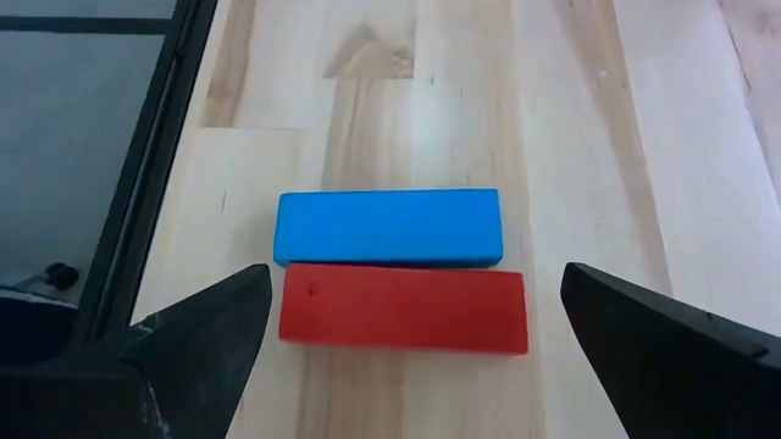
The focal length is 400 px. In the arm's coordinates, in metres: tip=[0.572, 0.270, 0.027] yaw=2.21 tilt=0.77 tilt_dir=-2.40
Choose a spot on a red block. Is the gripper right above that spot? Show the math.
Red block: at (372, 306)
Where the gripper would land: (427, 296)
Gap right in the picture ≈ -0.017 m
Gap up in the picture ≈ -0.003 m
Picture right, in the arm's axes = (cos(yaw), sin(yaw)) = (cos(2.21), sin(2.21)) = (-0.597, 0.803)
Picture up, in the arm's axes = (-sin(yaw), cos(yaw)) = (-0.803, -0.597)
Move = gap right × picture right + gap up × picture up = -0.017 × (-0.597, 0.803) + (-0.003) × (-0.803, -0.597) = (0.013, -0.012) m
Goal = tip + move = (0.572, 0.270) + (0.013, -0.012) = (0.585, 0.258) m
Length of the move = √(0.013² + (-0.012)²) = 0.018 m
Lined up (within 0.02 m)? 0.018 < 0.02, so yes
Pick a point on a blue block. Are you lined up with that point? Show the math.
Blue block: at (432, 227)
Where the gripper would land: (427, 296)
Gap right in the picture ≈ 0.003 m
Gap up in the picture ≈ 0.022 m
Picture right, in the arm's axes = (cos(yaw), sin(yaw)) = (cos(2.21), sin(2.21)) = (-0.597, 0.803)
Picture up, in the arm's axes = (-sin(yaw), cos(yaw)) = (-0.803, -0.597)
Move = gap right × picture right + gap up × picture up = 0.003 × (-0.597, 0.803) + 0.022 × (-0.803, -0.597) = (-0.019, -0.011) m
Goal = tip + move = (0.572, 0.270) + (-0.019, -0.011) = (0.553, 0.259) m
Length of the move = √((-0.019)² + (-0.011)²) = 0.022 m
Lined up (within 0.02 m)? 0.022 ≥ 0.02, so no
